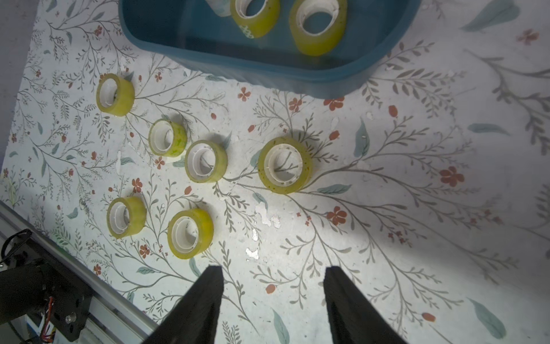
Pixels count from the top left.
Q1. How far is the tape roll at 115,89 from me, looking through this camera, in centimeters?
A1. about 27cm

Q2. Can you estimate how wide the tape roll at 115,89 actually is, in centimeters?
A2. about 5cm

